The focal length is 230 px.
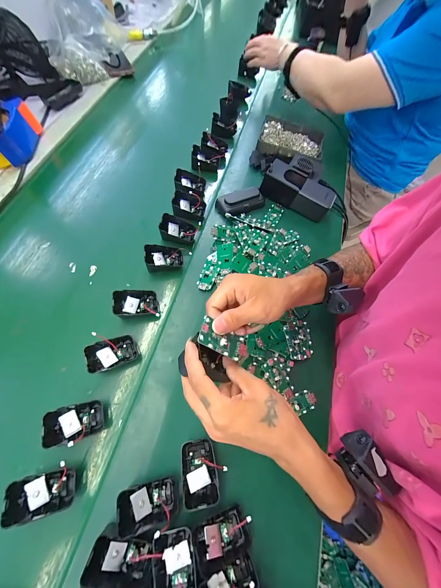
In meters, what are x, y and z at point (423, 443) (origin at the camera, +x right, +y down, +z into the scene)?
(0.185, 0.136, 0.211)

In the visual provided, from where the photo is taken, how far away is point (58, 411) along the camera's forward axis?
0.311 metres

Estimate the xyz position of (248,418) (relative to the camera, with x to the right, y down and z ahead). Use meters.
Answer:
(0.027, 0.116, 0.217)

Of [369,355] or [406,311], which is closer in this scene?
[406,311]

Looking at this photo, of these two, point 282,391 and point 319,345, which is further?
point 319,345

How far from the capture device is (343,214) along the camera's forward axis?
0.562 meters

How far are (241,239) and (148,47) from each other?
90.4 cm

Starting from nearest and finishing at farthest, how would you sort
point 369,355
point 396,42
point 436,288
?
1. point 436,288
2. point 369,355
3. point 396,42

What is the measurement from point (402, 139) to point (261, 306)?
71.7 cm

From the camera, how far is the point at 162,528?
26.3cm

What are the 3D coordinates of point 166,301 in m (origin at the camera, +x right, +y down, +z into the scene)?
(-0.098, 0.013, 0.420)

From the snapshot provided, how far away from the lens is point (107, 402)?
0.351 meters

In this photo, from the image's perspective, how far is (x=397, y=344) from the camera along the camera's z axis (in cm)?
25.7

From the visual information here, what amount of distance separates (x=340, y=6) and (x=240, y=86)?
0.661 m

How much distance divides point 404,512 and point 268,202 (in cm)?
53.6

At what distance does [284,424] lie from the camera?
0.220 meters

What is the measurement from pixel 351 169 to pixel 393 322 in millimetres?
664

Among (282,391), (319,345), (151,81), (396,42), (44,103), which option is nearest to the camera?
(282,391)

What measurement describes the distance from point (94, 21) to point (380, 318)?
0.952m

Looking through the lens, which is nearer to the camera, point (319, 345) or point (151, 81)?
point (319, 345)

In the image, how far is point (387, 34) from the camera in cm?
66.9

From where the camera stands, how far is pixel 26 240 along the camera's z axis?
17.58 inches

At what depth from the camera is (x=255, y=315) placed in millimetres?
264
